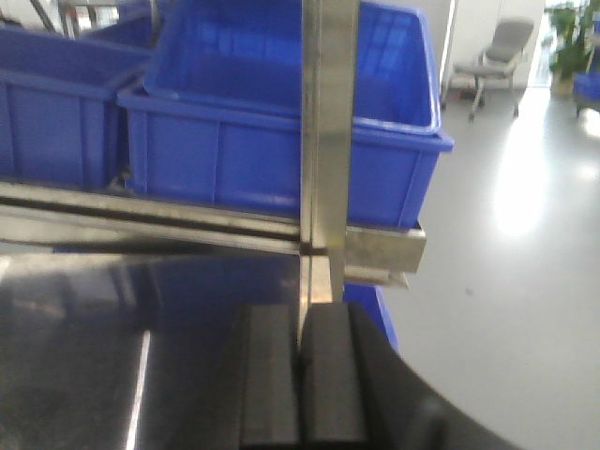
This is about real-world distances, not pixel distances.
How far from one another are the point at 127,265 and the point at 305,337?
55.2 centimetres

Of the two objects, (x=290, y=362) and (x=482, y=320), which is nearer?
(x=290, y=362)

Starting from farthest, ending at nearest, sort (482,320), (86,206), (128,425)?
(482,320)
(86,206)
(128,425)

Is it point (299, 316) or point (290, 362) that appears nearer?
point (290, 362)

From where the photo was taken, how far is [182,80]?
0.764 metres

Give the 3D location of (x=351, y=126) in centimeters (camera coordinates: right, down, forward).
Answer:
(6.1, -10.0, 55.5)

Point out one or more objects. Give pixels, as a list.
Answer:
- grey chair (502, 51)

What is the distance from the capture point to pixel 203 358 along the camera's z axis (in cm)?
45.8

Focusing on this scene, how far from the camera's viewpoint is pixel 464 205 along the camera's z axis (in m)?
2.529

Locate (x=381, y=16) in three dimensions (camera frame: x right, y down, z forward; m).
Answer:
(0.145, -0.346, 0.833)

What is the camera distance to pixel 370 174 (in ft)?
2.163

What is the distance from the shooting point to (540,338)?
1599 mm

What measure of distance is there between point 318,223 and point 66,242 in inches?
13.85

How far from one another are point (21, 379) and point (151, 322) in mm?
126

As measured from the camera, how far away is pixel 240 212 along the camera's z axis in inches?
26.34

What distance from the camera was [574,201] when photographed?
8.488ft

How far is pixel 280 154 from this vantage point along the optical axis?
0.653 metres

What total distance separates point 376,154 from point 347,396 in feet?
1.887
